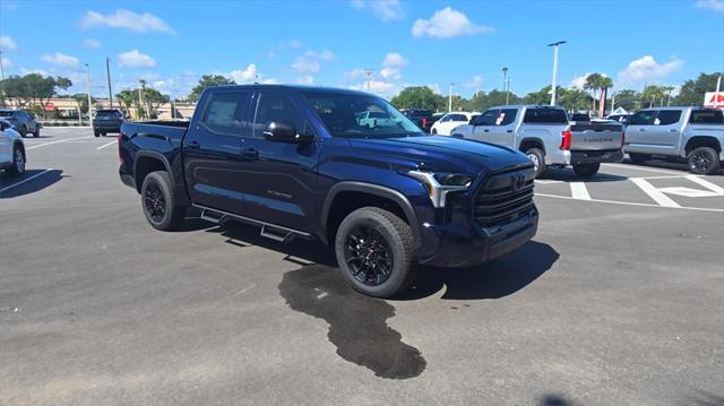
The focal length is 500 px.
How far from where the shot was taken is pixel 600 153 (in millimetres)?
12203

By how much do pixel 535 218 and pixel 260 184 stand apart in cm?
279

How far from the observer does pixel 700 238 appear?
6.73m

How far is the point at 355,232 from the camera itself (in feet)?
14.6

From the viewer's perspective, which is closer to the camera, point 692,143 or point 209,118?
point 209,118

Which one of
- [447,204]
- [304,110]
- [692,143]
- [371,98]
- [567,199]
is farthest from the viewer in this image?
[692,143]

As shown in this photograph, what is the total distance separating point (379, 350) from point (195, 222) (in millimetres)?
4612

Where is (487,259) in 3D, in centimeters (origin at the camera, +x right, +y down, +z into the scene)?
(103, 46, 411)

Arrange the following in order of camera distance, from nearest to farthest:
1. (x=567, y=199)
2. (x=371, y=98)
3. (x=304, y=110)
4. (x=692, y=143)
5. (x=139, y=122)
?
(x=304, y=110) → (x=371, y=98) → (x=139, y=122) → (x=567, y=199) → (x=692, y=143)

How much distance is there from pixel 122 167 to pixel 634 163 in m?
16.3

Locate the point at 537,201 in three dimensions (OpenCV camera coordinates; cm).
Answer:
(331, -2, 941)

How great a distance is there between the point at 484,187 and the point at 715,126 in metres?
13.3

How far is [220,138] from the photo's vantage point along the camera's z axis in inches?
220

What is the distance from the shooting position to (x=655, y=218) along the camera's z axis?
7965mm

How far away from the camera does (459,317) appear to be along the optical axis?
409 centimetres

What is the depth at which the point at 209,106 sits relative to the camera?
5895 mm

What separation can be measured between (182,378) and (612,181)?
1214cm

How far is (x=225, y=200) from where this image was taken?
5.63m

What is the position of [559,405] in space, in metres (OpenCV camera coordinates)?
(1.13, 1.16, 2.87)

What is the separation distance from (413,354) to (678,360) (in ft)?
5.84

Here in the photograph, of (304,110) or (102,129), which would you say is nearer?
(304,110)

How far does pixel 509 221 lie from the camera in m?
4.50

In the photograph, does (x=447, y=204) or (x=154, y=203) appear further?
(x=154, y=203)
